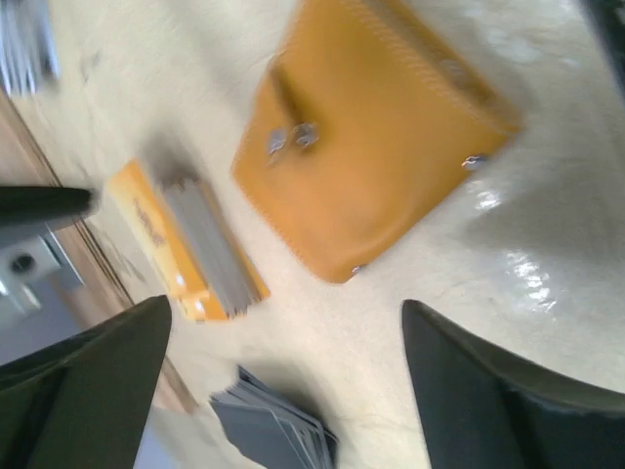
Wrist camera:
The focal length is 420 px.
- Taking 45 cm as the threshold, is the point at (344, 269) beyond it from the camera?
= nope
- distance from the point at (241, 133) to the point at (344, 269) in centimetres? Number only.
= 8.6
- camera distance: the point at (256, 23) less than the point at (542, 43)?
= nope
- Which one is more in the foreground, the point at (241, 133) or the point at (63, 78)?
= point at (241, 133)
